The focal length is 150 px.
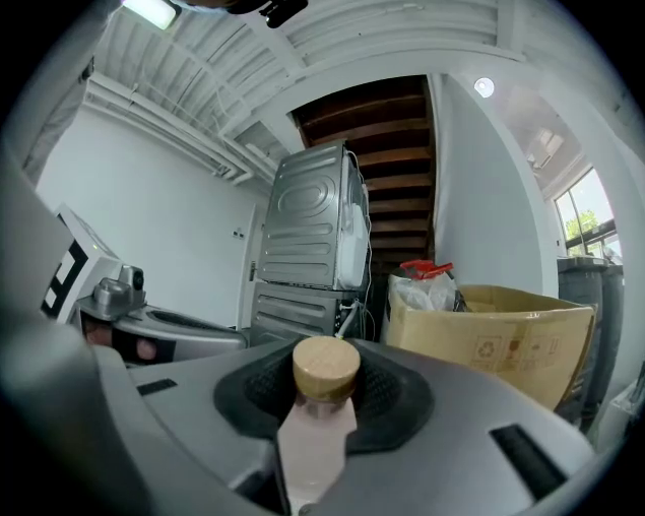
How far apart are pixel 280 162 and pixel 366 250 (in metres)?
0.824

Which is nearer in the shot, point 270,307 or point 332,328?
point 332,328

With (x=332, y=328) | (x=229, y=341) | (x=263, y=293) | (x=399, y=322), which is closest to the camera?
(x=229, y=341)

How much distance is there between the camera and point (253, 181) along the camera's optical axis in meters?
2.345

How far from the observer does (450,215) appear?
126.4 cm

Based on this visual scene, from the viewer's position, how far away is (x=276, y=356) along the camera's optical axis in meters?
0.075

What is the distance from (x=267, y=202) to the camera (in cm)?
270.7

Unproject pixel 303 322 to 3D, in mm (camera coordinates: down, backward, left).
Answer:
(287, -648, 87)

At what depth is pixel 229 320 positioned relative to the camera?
2032 mm

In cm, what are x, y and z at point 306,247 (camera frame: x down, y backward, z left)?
(-5.0, -71.1, 7.6)

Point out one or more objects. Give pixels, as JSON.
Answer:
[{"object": "small pale bottle", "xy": [313, 446]}, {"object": "round wooden cap", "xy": [326, 369]}]

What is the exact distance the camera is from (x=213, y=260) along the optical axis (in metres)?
1.878

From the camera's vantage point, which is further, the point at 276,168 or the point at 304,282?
the point at 276,168

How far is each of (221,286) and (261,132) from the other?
210.4 cm

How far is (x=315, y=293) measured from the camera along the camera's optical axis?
2.133 ft

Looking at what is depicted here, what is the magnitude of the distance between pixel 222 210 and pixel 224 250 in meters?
0.582

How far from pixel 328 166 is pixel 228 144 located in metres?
1.604

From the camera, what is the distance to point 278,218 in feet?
2.717
